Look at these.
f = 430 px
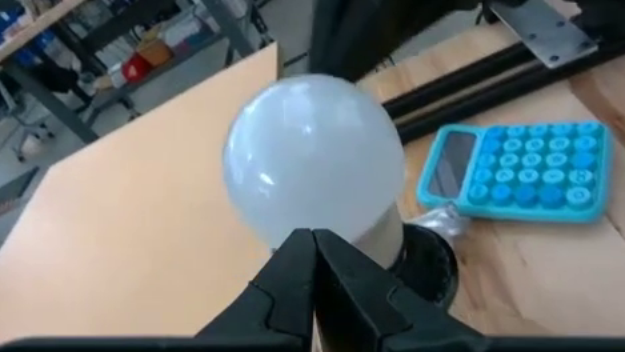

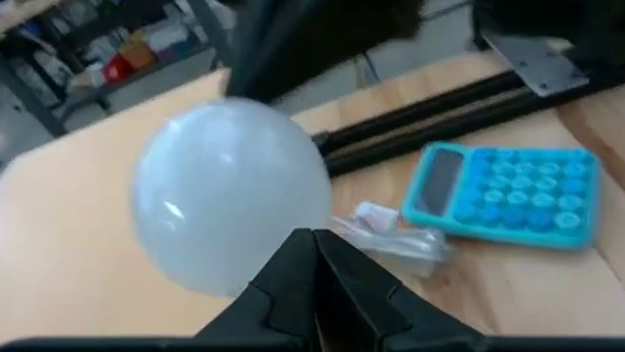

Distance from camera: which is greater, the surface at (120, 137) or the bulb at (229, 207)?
The surface at (120, 137)

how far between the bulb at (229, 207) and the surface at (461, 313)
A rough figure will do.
Around 30cm

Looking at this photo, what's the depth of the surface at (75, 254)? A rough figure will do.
Around 62cm

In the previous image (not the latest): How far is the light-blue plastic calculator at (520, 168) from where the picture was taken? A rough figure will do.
Around 41cm

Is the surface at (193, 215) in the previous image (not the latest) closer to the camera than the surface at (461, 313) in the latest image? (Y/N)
N

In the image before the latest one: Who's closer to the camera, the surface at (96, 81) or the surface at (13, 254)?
The surface at (13, 254)

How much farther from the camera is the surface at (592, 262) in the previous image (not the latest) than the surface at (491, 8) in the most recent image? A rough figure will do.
18cm

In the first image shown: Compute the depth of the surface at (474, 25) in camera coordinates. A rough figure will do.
Around 63cm

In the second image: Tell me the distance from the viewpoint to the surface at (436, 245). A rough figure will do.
Around 37cm

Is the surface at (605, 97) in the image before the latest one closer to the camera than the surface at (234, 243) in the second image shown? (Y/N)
N

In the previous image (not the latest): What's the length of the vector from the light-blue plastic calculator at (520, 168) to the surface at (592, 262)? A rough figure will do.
Around 10cm

